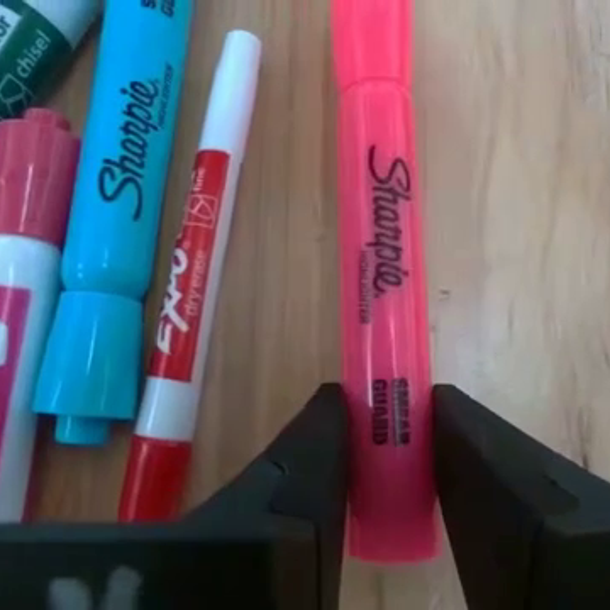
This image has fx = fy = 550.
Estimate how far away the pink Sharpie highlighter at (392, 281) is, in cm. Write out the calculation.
Real size ≈ 1.6 cm
Endpoints: (340, 283), (425, 280)
Apparent size = √((425 − 340)² + (283 − 280)²) = 85 px
Distance = focal length × real size ÷ apparent size = 550 × 1.6 ÷ 85 = 10.4 cm
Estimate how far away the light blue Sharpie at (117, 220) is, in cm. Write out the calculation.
Real size ≈ 1.6 cm
Endpoints: (71, 214), (158, 226)
Apparent size = √((158 − 71)² + (226 − 214)²) = 88 px
Distance = focal length × real size ÷ apparent size = 550 × 1.6 ÷ 88 = 10.0 cm
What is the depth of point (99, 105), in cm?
11.0
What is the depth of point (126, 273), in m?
0.10
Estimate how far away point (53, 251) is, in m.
0.11
